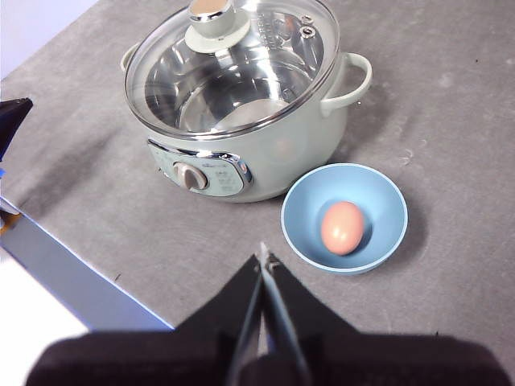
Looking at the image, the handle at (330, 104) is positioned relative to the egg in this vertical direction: up.
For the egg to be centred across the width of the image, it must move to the left.
